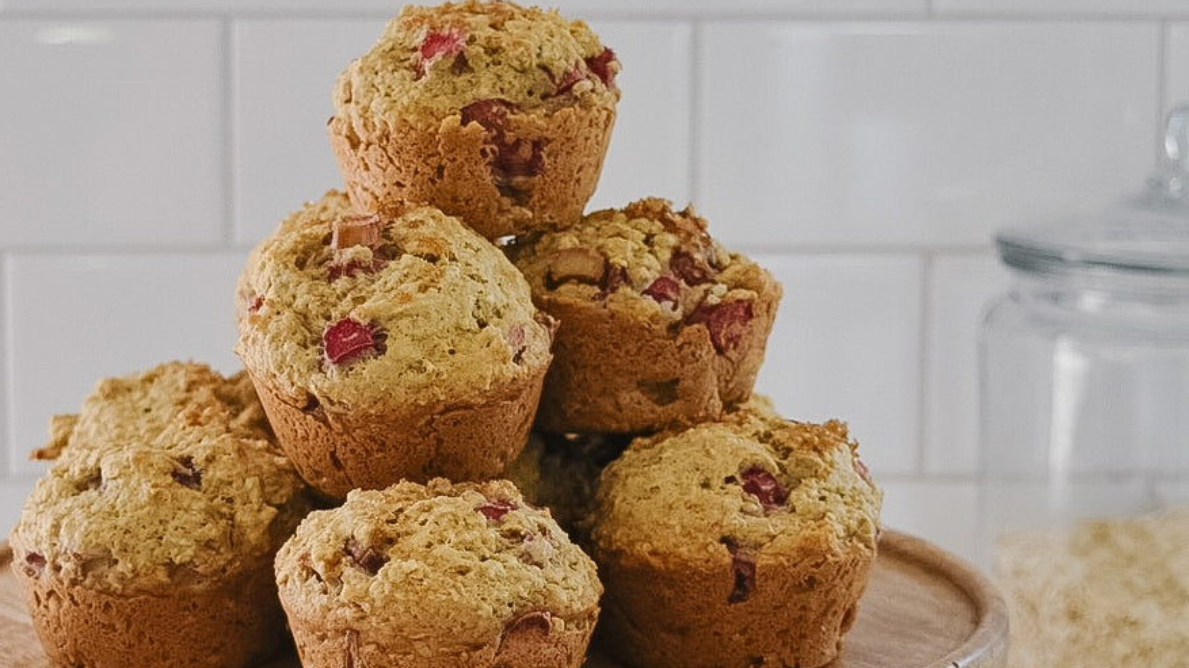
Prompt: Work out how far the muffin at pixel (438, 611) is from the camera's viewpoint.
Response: ~27.4in

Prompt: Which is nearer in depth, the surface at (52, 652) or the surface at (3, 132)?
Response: The surface at (52, 652)

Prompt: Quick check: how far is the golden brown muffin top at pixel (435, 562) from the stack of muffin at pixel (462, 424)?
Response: ~1.6in

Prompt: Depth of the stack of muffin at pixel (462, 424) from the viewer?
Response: ~28.6in

